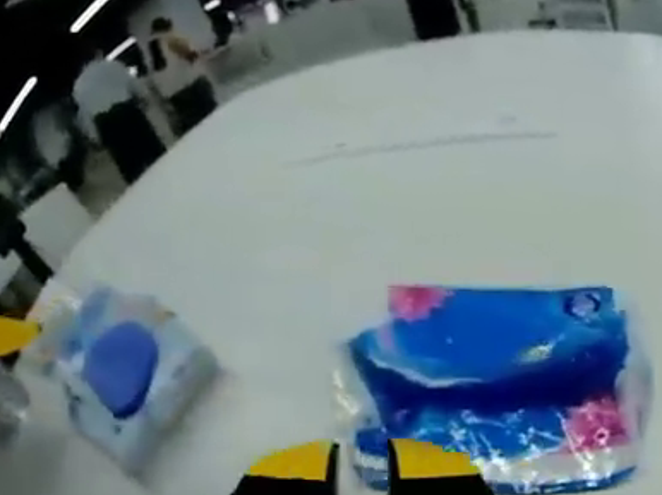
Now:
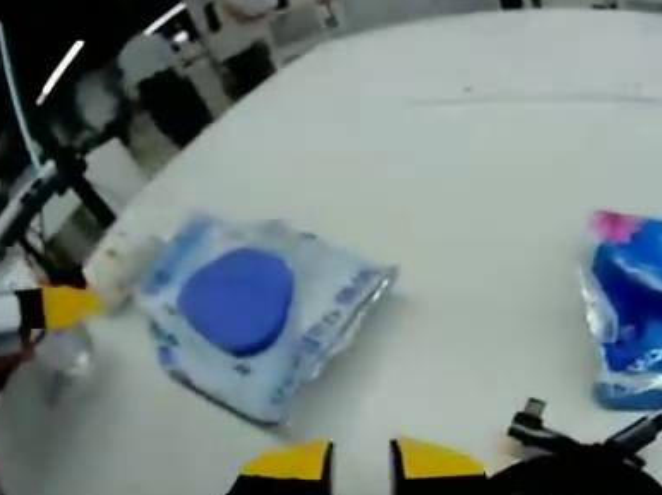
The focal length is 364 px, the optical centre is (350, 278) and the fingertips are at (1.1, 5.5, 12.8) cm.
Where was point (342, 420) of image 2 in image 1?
[175, 476]
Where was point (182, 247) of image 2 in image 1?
[88, 318]
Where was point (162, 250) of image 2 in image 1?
[74, 321]
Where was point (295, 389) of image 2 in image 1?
[142, 451]
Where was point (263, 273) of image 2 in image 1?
[138, 345]
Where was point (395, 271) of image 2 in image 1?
[210, 352]
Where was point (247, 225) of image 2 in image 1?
[133, 299]
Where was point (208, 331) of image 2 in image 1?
[101, 393]
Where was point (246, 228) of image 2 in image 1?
[132, 303]
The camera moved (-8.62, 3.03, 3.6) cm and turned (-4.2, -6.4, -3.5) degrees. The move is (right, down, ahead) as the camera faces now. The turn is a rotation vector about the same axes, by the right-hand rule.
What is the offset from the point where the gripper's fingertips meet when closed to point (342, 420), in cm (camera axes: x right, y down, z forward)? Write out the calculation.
Match in image 1: (175, 476)
Lens distortion: too large to triangulate
Depth by eye ≈ 15.9 cm
Right of the camera ≈ -0.4 cm
Down from the camera ≈ 6.6 cm
Offset = (right, down, depth) − fingertips = (-0.4, 6.6, 15.9) − (1.1, 5.5, 12.8) = (-1.5, 1.1, 3.1) cm
Would closing now pinch that exact spot? no
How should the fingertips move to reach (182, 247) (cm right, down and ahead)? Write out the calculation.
Match in image 1: (88, 318)
Lens distortion: too large to triangulate
Depth by eye ≈ 28.3 cm
Right of the camera ≈ -14.2 cm
Down from the camera ≈ -2.6 cm
Offset = (right, down, depth) − fingertips = (-14.2, -2.6, 28.3) − (1.1, 5.5, 12.8) = (-15.3, -8.1, 15.5) cm
Would closing now pinch that exact spot? no
